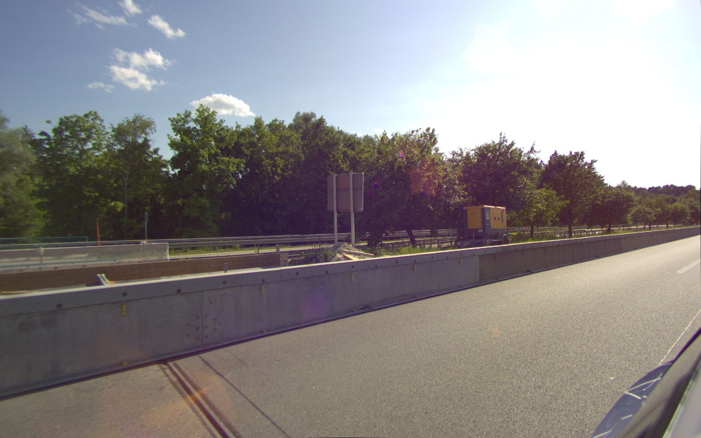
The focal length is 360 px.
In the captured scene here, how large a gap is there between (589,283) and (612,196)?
3907cm

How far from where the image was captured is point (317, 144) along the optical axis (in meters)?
36.6

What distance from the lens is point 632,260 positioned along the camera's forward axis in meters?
12.6

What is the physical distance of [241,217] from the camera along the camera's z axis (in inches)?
1279

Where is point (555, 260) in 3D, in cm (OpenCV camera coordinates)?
(616, 129, 1063)

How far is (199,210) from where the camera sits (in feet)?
94.5

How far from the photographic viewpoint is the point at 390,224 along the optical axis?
17181mm

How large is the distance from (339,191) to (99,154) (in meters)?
23.2

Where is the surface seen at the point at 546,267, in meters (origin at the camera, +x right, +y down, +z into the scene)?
(5.63, 1.43, 10.16)

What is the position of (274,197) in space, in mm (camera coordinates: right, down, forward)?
(-7269, -1737, 36959)

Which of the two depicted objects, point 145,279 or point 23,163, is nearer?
point 145,279

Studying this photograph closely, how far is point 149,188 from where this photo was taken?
27261mm

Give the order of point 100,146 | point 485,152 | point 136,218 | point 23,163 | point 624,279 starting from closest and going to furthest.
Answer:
1. point 624,279
2. point 485,152
3. point 100,146
4. point 136,218
5. point 23,163

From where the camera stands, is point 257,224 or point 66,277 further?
point 257,224

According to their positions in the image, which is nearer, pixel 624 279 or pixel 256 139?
pixel 624 279

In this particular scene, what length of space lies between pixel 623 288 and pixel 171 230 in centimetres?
3088

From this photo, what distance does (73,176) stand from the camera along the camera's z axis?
26191mm

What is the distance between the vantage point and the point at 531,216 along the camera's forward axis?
74.3ft

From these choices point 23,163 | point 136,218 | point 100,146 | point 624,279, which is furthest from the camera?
point 23,163

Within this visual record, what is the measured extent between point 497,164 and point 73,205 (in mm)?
29219

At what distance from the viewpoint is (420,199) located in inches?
623

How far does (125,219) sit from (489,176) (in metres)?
25.5

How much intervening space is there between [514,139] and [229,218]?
923 inches
